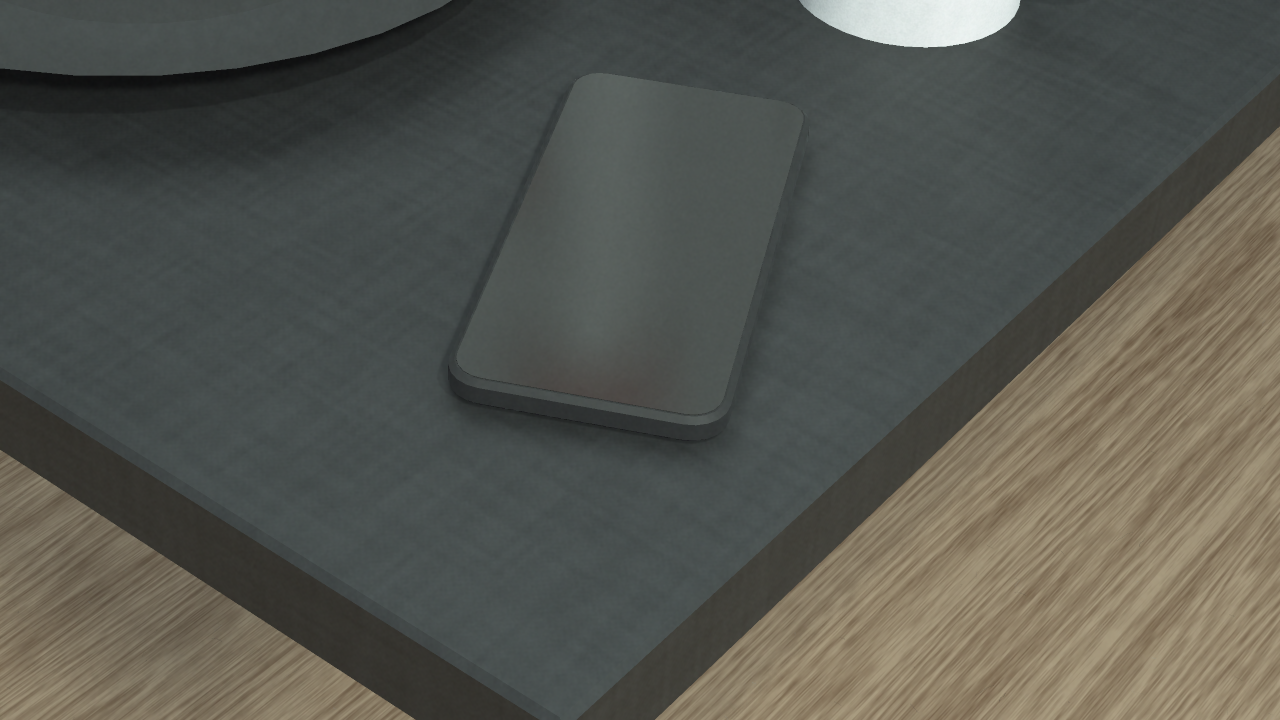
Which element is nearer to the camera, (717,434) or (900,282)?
(717,434)

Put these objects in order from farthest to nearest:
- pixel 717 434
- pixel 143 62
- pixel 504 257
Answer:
pixel 143 62, pixel 504 257, pixel 717 434

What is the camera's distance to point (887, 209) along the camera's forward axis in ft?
2.172

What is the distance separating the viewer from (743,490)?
0.568 meters

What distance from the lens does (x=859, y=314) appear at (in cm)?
62.4

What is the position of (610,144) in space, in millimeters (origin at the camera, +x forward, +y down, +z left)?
(665, -61, 8)

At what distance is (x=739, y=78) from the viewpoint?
0.711 m

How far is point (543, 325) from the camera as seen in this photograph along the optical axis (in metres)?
0.601

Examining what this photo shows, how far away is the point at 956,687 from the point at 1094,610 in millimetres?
119

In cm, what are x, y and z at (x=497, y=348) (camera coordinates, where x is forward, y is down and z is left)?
(59.2, -0.3, 3.6)

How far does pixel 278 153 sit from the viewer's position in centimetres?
66.8

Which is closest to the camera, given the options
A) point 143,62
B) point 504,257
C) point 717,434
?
point 717,434

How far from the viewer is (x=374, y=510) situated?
55.6 centimetres

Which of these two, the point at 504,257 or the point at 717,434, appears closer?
the point at 717,434

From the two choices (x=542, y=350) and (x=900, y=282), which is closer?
(x=542, y=350)

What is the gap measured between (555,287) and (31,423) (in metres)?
0.137

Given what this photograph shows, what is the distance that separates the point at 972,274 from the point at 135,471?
22.9 cm

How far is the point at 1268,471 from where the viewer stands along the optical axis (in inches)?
63.50

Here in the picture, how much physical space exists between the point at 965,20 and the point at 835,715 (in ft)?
2.502

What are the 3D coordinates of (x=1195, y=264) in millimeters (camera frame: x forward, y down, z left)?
(1794, -73, -423)

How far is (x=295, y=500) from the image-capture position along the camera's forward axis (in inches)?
21.96

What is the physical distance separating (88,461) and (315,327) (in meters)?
0.068

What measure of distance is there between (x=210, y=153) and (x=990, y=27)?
24.5 cm
